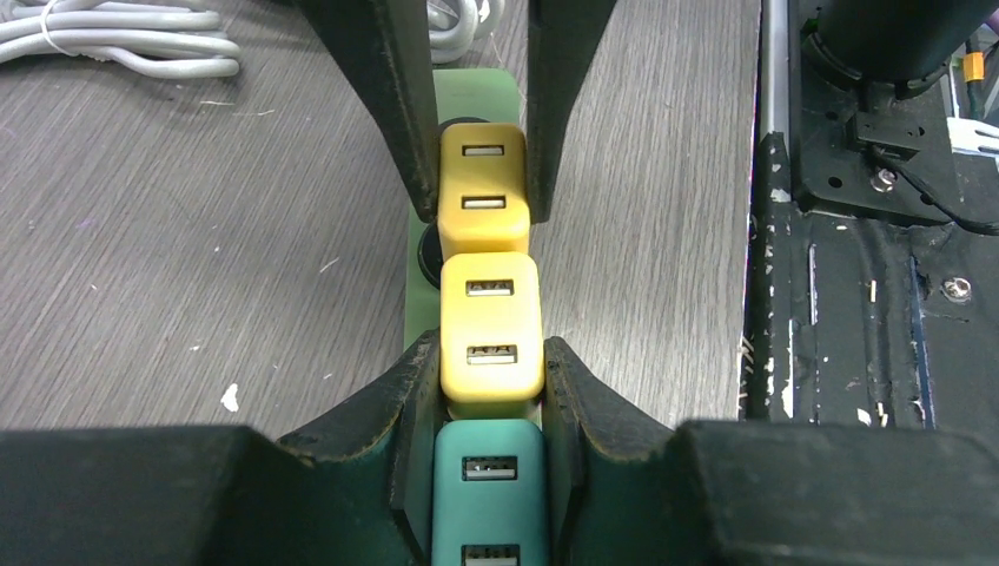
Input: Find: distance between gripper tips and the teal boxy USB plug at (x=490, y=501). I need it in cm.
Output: 5 cm
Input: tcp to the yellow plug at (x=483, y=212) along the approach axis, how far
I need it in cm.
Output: 2 cm
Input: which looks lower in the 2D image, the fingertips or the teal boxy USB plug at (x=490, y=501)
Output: The teal boxy USB plug at (x=490, y=501)
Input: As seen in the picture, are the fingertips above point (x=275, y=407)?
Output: Yes
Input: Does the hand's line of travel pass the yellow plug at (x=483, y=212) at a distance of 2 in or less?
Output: Yes
